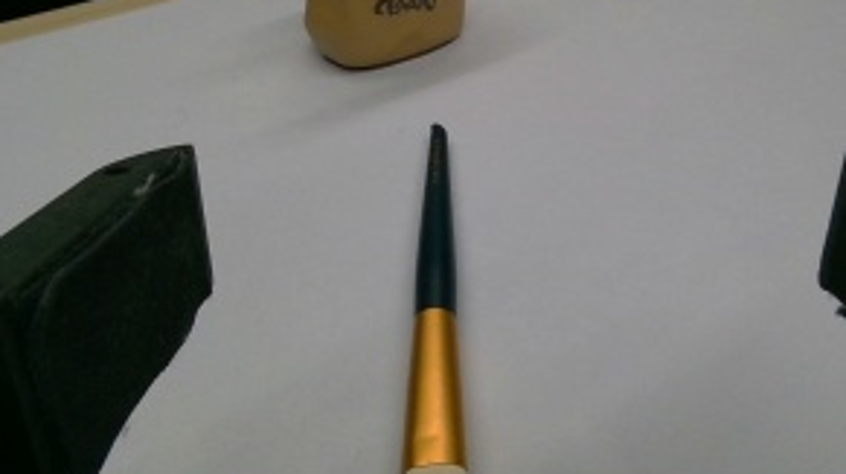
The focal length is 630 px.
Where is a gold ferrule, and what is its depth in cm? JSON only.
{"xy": [434, 446], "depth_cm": 15.0}
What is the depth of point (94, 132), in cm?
28.8
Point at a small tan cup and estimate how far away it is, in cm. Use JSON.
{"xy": [388, 1], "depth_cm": 30.0}
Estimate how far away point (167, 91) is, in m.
0.314
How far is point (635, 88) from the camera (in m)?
0.292
